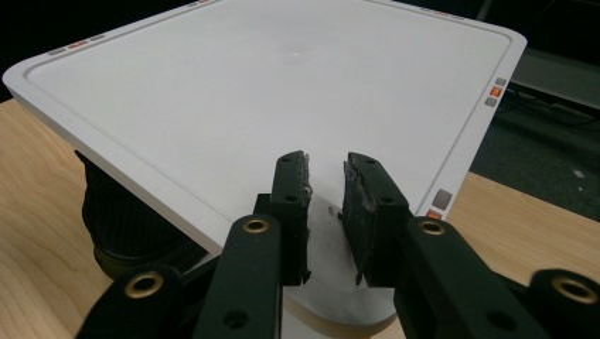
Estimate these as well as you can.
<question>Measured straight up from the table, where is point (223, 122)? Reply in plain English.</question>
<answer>It's 16.1 centimetres up.</answer>
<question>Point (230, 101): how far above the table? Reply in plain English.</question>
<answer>Its height is 16.3 centimetres.</answer>
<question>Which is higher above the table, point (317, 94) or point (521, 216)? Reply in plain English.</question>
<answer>Point (317, 94) is higher.</answer>
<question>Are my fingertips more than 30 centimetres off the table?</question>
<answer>no</answer>
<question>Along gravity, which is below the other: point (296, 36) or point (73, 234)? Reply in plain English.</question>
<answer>It's point (73, 234).</answer>
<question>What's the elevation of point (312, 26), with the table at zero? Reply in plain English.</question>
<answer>It's 16.6 centimetres up.</answer>
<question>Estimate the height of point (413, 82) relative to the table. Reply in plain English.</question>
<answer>It's 16.7 centimetres up.</answer>
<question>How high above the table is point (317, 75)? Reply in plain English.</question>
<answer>Its height is 16.2 centimetres.</answer>
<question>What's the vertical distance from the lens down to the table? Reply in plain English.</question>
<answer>It's 26.1 centimetres up.</answer>
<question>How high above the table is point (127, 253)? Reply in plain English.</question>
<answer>It's 5.4 centimetres up.</answer>
